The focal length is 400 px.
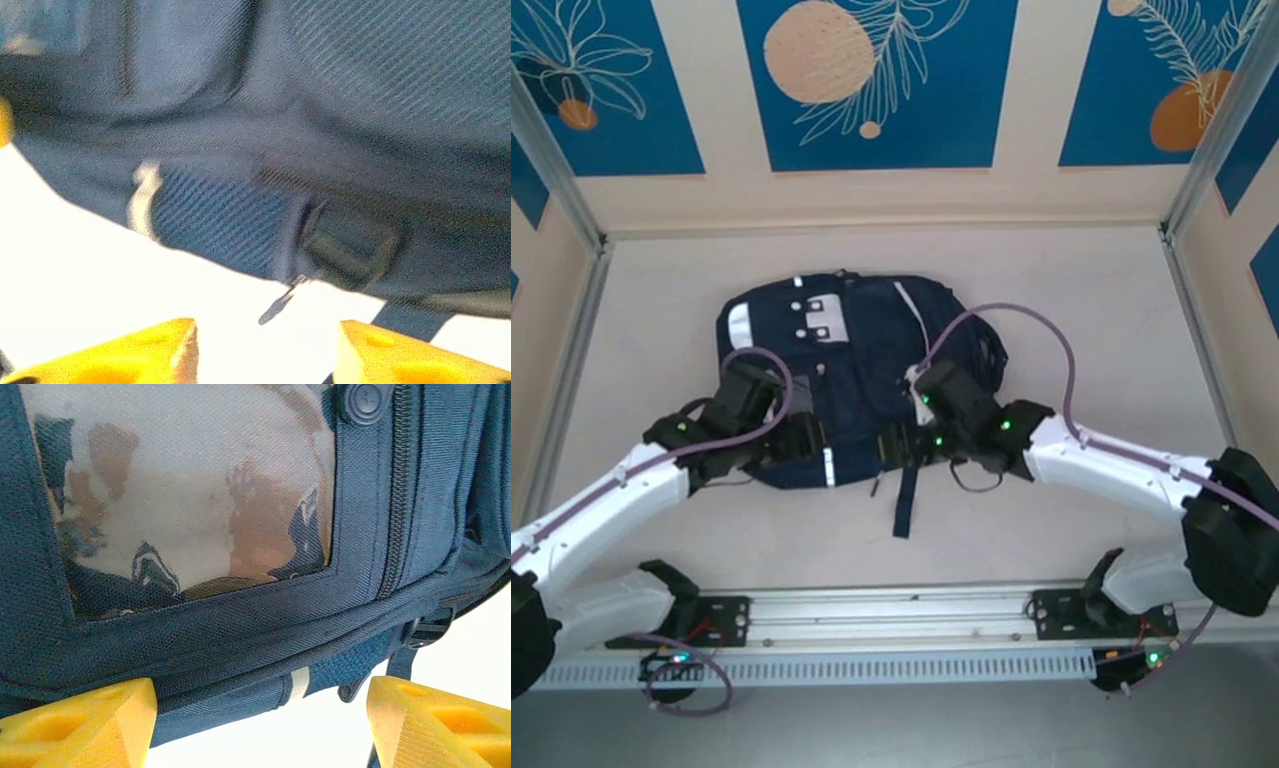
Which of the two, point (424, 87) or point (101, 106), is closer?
point (424, 87)

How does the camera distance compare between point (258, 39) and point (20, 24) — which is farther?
point (20, 24)

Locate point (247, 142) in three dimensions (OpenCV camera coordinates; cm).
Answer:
(-0.3, -1.8, 14.5)

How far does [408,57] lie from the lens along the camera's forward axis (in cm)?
11.2

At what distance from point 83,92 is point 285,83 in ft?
0.302

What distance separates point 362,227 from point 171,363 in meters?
0.096

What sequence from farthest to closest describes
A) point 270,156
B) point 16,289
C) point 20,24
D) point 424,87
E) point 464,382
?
point 16,289 > point 20,24 > point 270,156 > point 424,87 > point 464,382

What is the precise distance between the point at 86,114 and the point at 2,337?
0.238 m

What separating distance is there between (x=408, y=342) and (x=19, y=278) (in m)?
0.317

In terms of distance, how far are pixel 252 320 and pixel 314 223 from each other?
8.6 cm

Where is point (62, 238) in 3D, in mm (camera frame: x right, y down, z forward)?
(-140, 34, 288)

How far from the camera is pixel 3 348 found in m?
0.309

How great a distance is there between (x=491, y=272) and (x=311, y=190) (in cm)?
6.8

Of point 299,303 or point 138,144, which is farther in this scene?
point 299,303

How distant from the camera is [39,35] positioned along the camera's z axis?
0.179m

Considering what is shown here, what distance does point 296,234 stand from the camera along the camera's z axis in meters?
0.155

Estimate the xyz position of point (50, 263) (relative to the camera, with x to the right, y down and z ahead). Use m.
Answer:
(-0.152, 0.053, 0.292)

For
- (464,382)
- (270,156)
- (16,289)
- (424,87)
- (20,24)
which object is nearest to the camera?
(464,382)

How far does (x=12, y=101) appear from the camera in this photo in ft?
0.618

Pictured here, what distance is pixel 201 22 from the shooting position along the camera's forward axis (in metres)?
0.134

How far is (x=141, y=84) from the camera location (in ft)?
0.508

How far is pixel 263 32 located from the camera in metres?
0.129

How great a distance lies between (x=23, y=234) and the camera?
0.310 metres
